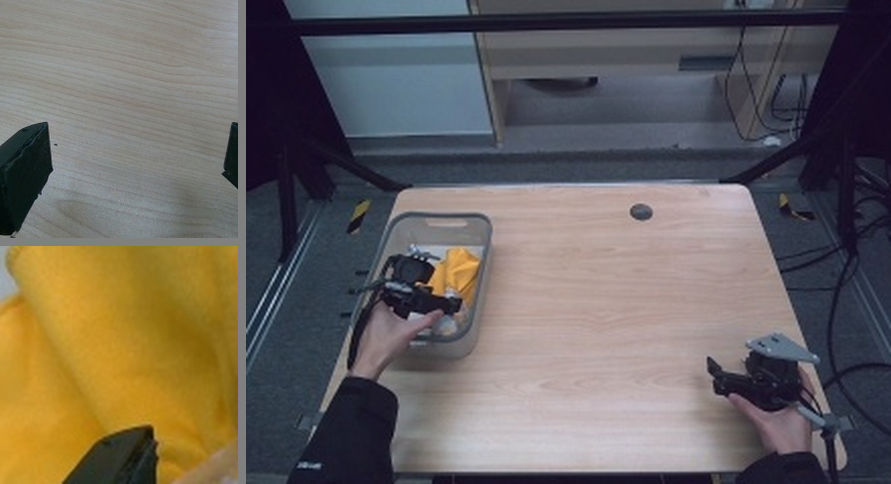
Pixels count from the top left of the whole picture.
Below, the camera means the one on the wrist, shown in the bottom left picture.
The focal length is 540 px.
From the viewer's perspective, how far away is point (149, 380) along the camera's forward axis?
0.132 m

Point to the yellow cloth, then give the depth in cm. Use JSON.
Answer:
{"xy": [216, 286], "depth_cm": 9.6}

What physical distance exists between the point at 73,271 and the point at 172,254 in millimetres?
44

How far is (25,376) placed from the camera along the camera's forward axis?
161 millimetres

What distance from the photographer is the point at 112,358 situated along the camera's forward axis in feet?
0.451

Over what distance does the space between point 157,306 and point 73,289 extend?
2.9 centimetres

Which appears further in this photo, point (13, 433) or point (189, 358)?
point (13, 433)

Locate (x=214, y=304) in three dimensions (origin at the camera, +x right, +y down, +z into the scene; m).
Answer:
(0.017, -0.011, 0.098)

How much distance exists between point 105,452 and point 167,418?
41 millimetres

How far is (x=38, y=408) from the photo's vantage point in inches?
6.19

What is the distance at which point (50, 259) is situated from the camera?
0.483 ft

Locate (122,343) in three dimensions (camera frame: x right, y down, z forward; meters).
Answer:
(0.002, -0.005, 0.136)

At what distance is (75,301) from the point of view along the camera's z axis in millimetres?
143

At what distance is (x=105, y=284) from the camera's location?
0.139m

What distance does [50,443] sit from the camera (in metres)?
0.151
